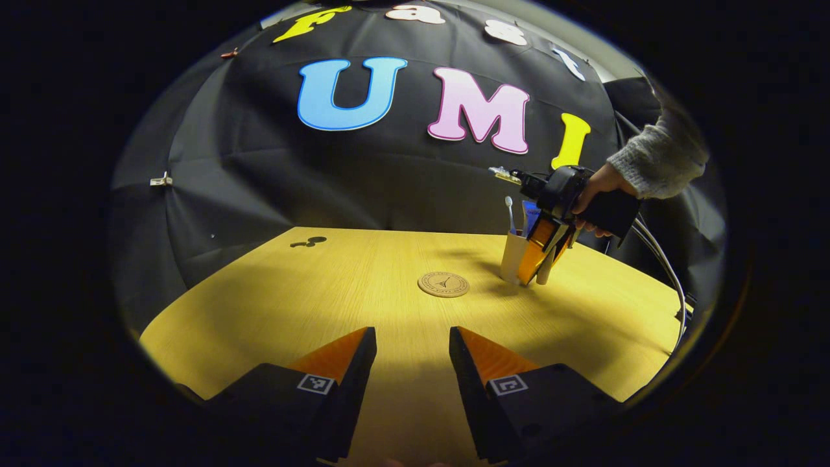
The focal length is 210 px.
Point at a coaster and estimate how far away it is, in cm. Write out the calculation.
Location: (443, 284)
Edges: (418, 285), (469, 285)
Size in the image = 469 - 418 = 51 px
True size ≈ 9.6 cm
Depth = focal length × true size / size in the image = 210 × 9.6 / 51 = 39.5 cm
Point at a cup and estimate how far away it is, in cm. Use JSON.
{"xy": [512, 256], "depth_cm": 38.0}
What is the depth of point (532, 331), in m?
0.239
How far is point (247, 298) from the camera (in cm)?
24.6
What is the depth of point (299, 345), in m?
0.186
